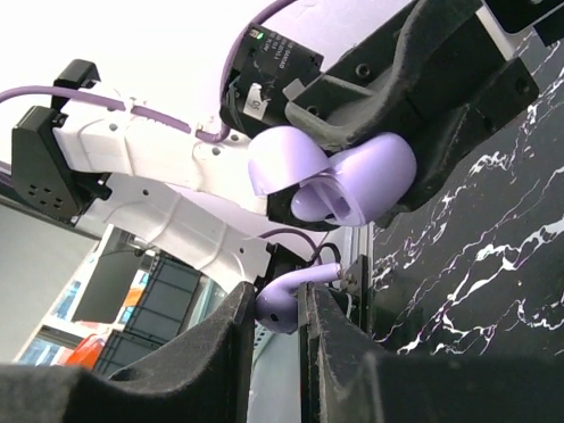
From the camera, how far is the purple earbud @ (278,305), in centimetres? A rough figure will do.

14 cm.

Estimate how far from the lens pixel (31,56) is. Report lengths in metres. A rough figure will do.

0.76 m.

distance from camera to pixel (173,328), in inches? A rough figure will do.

102 in.

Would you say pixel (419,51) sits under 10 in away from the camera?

Yep.

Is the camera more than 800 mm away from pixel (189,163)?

Nope.

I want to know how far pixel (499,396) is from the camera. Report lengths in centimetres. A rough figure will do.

3 cm.

